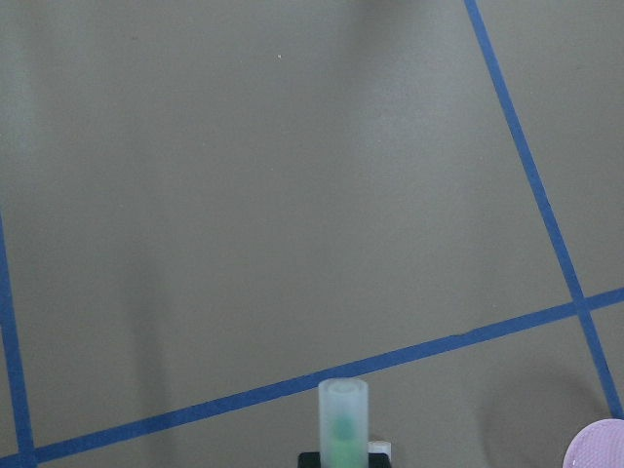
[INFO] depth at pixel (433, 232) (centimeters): 34.5
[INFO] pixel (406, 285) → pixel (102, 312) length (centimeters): 21.7
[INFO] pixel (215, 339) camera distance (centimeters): 31.8
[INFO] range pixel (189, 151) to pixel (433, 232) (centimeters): 19.5
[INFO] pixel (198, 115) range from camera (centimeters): 34.8
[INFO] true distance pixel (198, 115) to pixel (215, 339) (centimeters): 16.9
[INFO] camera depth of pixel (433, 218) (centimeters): 34.7
